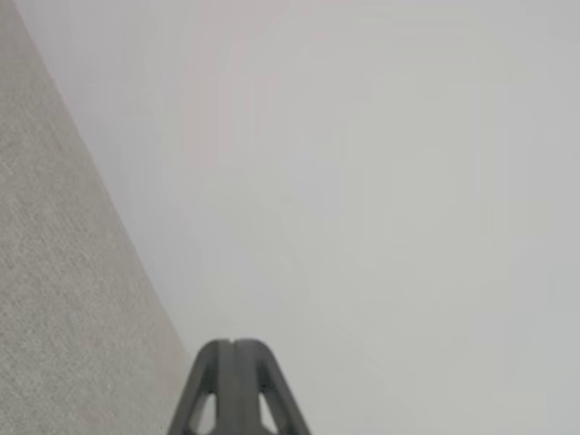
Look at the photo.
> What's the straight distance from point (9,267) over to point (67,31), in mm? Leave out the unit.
212
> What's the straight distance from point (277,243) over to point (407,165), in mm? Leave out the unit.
111
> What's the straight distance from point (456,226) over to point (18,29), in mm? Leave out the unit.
324
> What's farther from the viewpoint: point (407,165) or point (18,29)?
point (407,165)
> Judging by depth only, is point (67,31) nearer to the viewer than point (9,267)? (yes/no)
No
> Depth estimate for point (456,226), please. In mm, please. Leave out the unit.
445
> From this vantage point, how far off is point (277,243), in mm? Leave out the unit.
457
